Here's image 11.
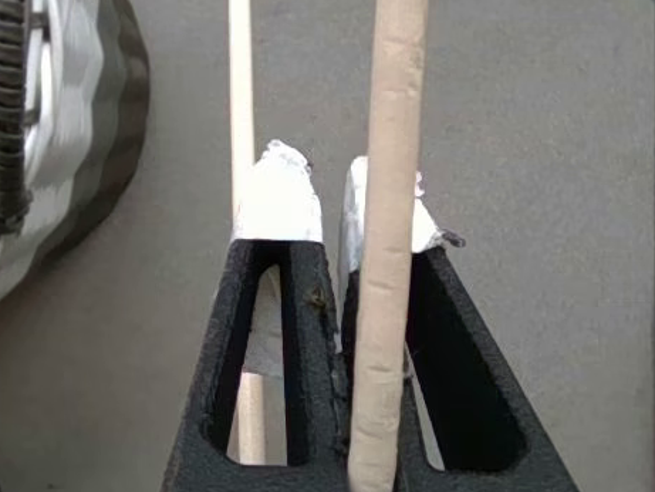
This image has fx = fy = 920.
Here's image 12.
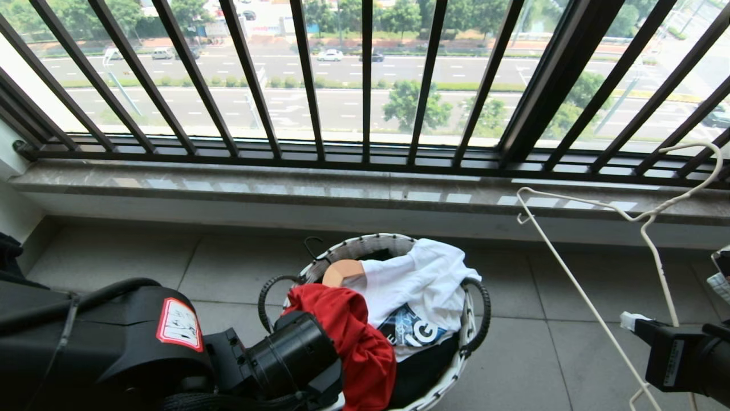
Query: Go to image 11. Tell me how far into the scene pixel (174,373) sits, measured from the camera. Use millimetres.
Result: 690 millimeters
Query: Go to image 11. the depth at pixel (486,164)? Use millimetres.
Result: 680 millimeters
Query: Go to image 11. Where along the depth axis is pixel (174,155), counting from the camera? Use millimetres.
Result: 681 millimeters
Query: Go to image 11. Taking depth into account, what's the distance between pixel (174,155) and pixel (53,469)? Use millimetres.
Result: 253 millimeters
